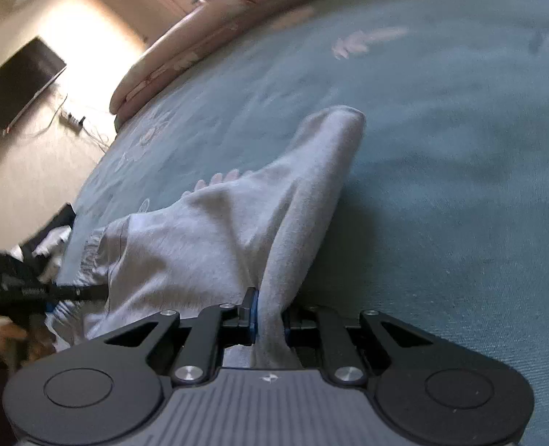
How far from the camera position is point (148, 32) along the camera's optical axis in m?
1.91

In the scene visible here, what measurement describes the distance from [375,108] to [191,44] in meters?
0.92

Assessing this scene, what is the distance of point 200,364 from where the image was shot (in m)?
0.06

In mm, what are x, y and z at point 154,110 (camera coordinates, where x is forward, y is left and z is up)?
(777, 390, 371)

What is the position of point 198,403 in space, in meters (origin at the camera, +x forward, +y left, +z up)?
(0.046, 0.016, -0.037)

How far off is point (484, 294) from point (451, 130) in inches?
4.61

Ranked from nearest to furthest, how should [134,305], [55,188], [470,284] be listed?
[470,284] < [134,305] < [55,188]

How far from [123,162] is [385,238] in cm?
70.0

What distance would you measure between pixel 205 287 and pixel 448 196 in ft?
0.50

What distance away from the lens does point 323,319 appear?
0.278 ft

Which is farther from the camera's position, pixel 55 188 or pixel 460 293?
pixel 55 188

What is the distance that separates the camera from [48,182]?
4.259ft

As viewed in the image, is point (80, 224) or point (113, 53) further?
point (113, 53)

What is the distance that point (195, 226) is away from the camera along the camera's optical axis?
6.95 inches

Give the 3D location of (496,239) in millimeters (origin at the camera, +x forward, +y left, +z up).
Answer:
(109, -118, -7)

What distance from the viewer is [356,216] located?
0.17m

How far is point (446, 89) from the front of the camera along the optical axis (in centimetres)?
17.4

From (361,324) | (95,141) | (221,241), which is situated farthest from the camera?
(95,141)

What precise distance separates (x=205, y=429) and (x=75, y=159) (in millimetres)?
2009

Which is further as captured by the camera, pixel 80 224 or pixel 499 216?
pixel 80 224

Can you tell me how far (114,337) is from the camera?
0.07 m

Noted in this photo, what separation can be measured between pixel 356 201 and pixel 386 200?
2.1 cm

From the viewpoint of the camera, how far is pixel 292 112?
0.28m
